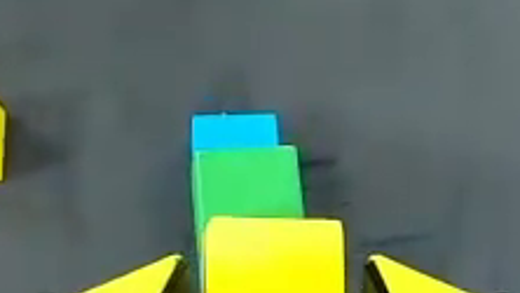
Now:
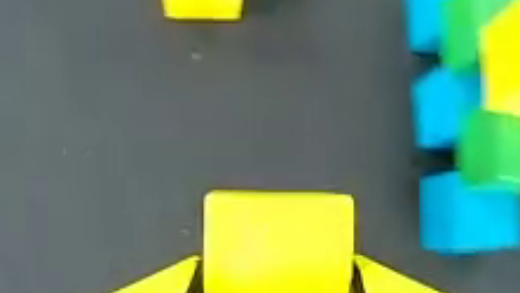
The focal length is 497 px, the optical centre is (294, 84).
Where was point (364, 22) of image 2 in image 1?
[131, 178]
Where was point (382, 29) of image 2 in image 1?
[153, 185]
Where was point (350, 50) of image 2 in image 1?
[113, 213]
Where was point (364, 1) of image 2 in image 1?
[133, 152]
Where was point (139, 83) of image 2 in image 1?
out of view
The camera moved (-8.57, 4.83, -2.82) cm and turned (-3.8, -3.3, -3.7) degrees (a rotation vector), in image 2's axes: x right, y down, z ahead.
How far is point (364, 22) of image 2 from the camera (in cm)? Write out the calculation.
Match in image 1: (131, 178)
Lens distortion: too large to triangulate
Estimated depth ≈ 21.8 cm
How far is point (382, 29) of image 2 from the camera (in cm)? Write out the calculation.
Match in image 1: (153, 185)
Lens distortion: too large to triangulate
Estimated depth ≈ 21.8 cm
